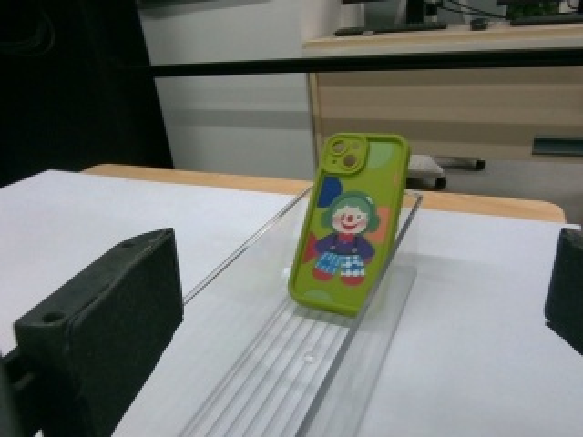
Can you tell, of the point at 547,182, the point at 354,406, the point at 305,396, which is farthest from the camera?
the point at 547,182

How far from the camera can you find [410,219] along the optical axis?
0.886 ft

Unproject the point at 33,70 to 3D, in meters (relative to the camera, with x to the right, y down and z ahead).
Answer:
(-0.938, -0.545, 1.530)

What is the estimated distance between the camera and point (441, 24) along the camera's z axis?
145.2 centimetres

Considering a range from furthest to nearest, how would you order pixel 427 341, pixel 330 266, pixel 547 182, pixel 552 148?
1. pixel 547 182
2. pixel 552 148
3. pixel 330 266
4. pixel 427 341

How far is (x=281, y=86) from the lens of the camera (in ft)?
5.190

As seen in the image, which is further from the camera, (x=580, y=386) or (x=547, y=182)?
(x=547, y=182)

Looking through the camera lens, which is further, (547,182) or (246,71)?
(547,182)

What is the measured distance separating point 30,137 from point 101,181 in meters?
1.150

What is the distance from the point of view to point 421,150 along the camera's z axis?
147.2 cm

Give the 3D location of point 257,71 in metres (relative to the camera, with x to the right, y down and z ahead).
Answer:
(-0.103, -0.464, 1.263)

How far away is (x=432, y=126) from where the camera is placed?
1.404m

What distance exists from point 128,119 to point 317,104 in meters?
0.777

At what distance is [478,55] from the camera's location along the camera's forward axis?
946 mm

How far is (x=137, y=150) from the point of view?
1.732 m

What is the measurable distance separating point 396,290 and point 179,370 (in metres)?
0.140

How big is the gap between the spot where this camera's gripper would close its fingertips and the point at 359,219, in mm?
200

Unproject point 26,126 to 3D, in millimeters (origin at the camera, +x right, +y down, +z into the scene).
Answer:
(-970, -340, 1541)

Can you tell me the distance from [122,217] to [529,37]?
4.007 ft

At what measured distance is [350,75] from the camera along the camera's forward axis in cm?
145.7

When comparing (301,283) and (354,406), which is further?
(301,283)

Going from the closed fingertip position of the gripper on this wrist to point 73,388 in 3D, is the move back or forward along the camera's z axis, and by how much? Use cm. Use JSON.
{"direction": "back", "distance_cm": 5.3}

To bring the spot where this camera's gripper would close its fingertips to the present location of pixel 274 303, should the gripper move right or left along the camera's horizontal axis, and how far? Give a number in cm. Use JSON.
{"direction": "left", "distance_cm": 3.2}

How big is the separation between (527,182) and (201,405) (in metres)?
2.099

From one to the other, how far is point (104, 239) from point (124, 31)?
133.4 centimetres

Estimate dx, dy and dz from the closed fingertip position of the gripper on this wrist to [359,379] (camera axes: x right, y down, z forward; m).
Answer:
(0.016, 0.075, 0.086)

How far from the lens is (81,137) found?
171.3 cm
